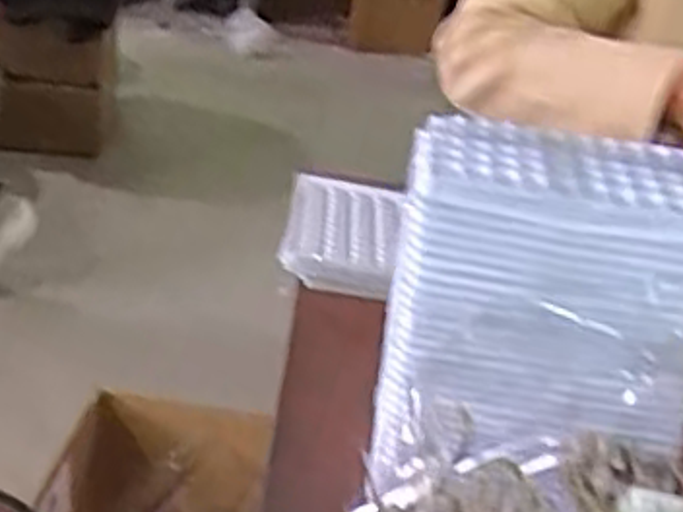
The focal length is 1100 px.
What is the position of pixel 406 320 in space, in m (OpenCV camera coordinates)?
(0.027, 0.027, 0.467)

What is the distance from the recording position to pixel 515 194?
442 millimetres

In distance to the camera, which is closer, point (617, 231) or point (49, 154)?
point (617, 231)

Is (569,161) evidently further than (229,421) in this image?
No

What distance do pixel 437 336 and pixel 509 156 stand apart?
0.084 metres

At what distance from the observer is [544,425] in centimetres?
47.8

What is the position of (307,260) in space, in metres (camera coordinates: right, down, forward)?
(-0.021, 0.003, 0.665)

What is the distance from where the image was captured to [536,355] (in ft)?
1.506

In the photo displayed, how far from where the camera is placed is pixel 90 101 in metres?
2.555

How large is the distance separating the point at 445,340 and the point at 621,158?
4.47 inches

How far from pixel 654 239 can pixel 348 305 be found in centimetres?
26.5

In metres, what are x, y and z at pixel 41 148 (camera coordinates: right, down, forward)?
(-0.725, -0.261, 2.634)

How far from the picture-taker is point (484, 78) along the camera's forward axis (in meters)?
1.017

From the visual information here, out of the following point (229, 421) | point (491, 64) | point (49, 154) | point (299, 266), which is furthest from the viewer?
point (49, 154)

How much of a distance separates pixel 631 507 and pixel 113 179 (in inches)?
92.24

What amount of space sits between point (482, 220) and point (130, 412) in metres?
0.944

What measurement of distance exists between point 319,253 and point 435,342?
0.684 feet

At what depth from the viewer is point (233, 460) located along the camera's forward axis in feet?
4.133

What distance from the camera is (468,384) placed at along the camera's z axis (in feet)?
1.562

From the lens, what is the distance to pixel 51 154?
2671mm

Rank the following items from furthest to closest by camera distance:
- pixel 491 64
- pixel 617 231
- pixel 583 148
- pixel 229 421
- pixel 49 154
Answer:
pixel 49 154, pixel 229 421, pixel 491 64, pixel 583 148, pixel 617 231

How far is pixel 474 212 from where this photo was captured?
44.6 cm

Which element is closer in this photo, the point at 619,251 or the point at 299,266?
the point at 619,251
